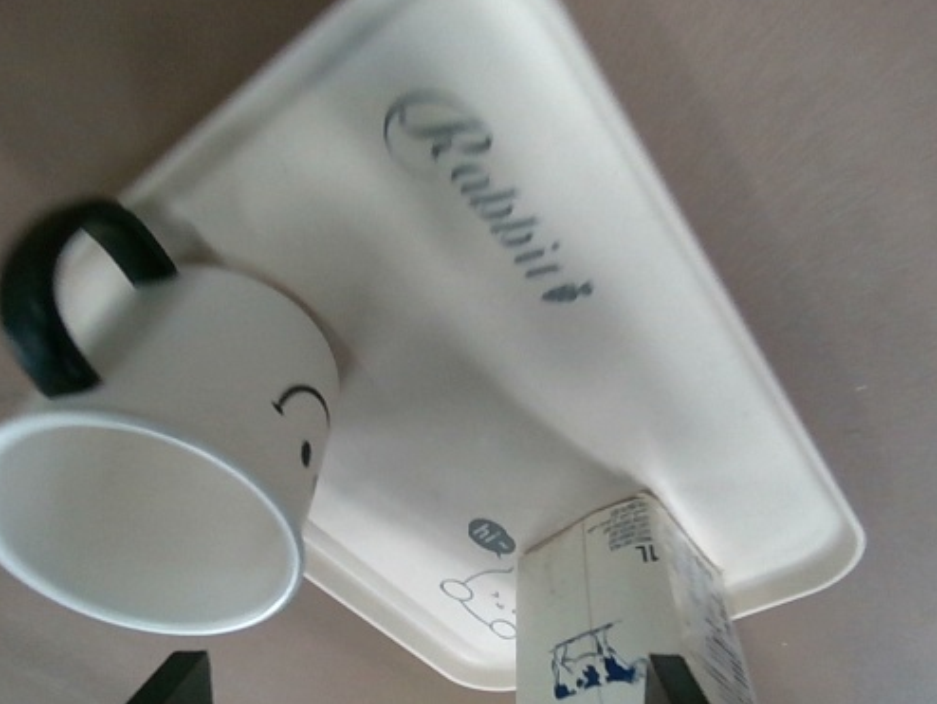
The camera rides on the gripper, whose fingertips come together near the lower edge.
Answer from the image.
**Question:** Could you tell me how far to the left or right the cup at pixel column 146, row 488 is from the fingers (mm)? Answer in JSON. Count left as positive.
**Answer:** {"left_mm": 105}

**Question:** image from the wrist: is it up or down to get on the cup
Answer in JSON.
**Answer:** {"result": "up"}

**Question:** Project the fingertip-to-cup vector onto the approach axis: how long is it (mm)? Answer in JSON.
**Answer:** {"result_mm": 95}

